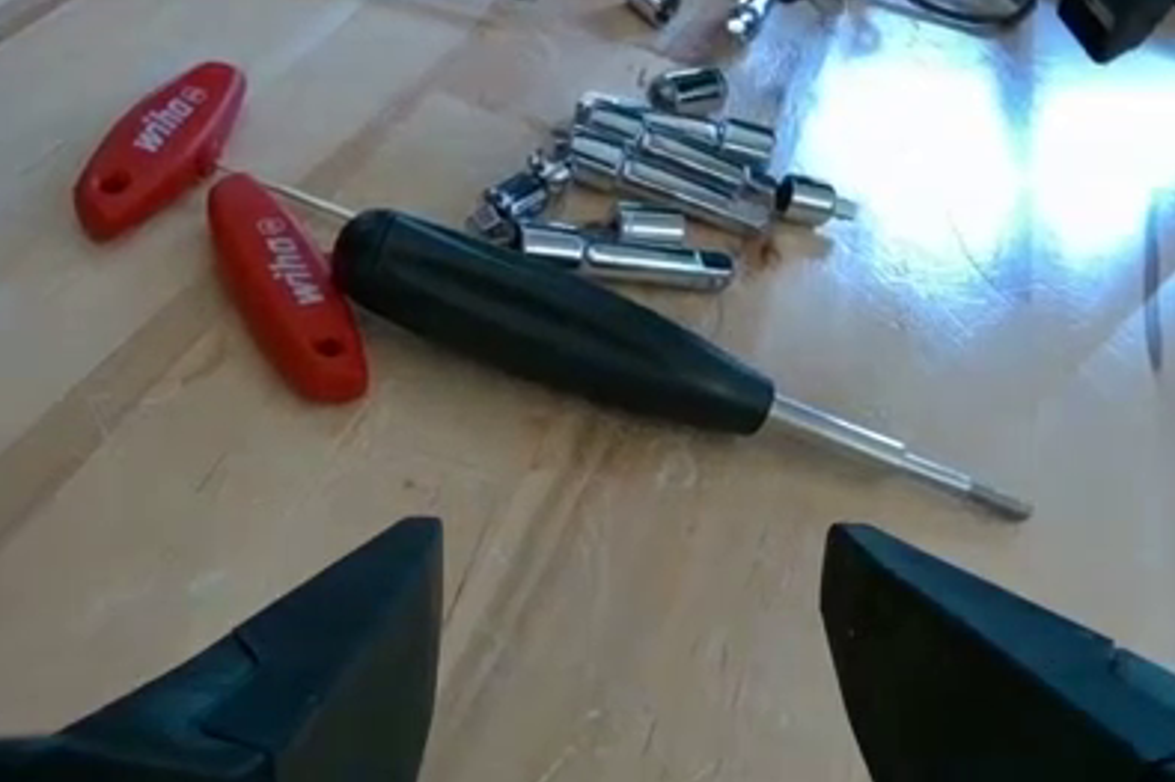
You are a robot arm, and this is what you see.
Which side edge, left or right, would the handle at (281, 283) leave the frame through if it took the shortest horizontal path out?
left

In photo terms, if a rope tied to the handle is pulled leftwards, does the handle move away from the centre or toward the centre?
away from the centre

